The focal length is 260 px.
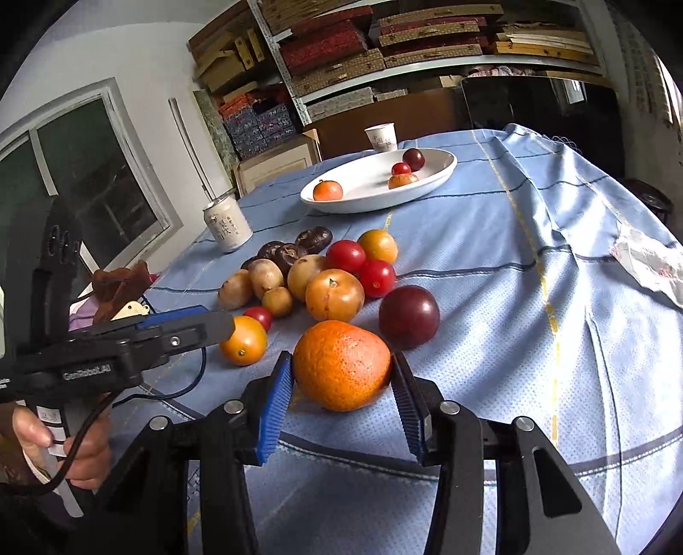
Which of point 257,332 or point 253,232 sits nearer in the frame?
point 257,332

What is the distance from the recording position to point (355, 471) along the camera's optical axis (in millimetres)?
99

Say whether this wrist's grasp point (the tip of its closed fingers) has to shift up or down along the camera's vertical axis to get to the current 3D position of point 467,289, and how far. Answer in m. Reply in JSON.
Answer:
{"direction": "up", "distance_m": 0.038}

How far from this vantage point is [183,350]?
12.1 cm

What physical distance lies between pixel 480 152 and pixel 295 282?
479 millimetres

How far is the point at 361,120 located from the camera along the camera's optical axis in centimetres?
122.7

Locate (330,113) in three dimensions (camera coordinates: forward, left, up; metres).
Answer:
(1.284, 0.076, 1.040)

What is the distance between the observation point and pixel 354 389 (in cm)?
10.2

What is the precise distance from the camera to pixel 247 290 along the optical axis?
0.855 ft

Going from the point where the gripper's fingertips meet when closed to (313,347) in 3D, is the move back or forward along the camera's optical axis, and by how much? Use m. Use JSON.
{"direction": "back", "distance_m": 0.019}

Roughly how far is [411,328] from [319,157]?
1.473m

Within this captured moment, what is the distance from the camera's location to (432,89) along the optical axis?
1033 millimetres

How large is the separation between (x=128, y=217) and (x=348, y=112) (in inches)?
54.50

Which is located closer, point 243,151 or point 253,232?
point 253,232

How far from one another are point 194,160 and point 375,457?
1.824 meters

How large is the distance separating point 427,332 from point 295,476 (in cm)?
10.8

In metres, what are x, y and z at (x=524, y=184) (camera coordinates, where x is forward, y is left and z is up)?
(0.260, -0.235, 0.138)

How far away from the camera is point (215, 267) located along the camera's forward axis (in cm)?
40.3

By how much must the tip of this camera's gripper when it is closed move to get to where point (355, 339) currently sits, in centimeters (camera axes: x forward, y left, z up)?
(-1.9, -0.4, 1.6)

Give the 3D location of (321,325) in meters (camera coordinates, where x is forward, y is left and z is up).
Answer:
(0.120, 0.010, -0.016)

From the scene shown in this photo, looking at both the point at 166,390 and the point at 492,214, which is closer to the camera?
the point at 166,390

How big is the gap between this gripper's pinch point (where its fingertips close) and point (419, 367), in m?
0.047

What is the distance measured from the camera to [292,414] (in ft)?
0.449

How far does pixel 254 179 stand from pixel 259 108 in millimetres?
539

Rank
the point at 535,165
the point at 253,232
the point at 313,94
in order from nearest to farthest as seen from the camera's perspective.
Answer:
1. the point at 535,165
2. the point at 253,232
3. the point at 313,94

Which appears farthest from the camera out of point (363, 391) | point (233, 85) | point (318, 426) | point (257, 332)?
point (233, 85)

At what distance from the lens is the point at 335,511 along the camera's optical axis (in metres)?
0.085
